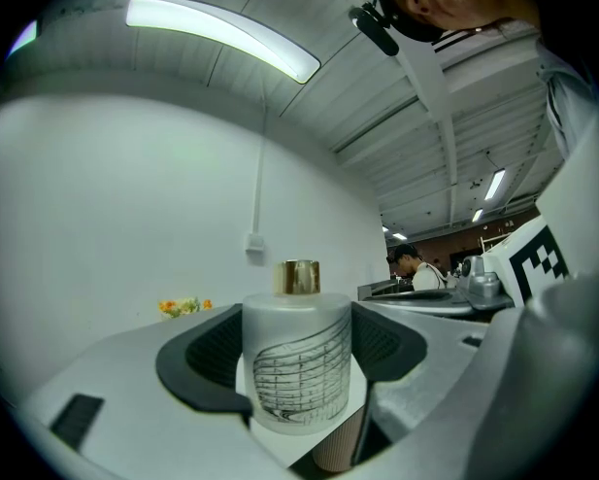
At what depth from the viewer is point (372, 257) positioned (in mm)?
1595

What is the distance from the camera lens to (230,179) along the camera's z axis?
0.721m

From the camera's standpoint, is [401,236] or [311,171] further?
[401,236]

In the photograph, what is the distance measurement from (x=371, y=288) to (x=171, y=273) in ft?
4.523

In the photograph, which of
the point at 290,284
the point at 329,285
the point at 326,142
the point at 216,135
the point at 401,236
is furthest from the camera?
the point at 401,236

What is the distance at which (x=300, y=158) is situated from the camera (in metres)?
1.145

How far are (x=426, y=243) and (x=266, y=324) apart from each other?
6.187 metres

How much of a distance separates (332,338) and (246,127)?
3.990 ft

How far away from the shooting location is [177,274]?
48.9cm

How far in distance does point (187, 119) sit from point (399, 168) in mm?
2507

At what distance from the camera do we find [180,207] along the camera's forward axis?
1.769 ft

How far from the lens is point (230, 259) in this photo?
2.124 feet

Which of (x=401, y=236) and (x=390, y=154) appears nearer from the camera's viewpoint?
(x=390, y=154)

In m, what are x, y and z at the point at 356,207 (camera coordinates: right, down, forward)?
(0.661, -0.374, 1.605)

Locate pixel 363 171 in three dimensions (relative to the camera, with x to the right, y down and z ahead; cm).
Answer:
(94.8, -100.8, 194.3)

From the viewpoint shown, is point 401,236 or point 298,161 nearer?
point 298,161

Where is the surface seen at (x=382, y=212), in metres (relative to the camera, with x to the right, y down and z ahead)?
(1.998, -0.655, 3.203)

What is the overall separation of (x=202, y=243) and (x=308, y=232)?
656 millimetres

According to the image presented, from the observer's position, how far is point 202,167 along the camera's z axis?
0.628 metres

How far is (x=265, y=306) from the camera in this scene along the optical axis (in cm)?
6.5

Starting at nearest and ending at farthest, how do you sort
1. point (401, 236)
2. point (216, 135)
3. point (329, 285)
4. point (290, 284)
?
point (290, 284)
point (216, 135)
point (329, 285)
point (401, 236)

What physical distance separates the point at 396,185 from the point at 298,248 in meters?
2.364

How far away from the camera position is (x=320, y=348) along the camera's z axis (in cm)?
6.0
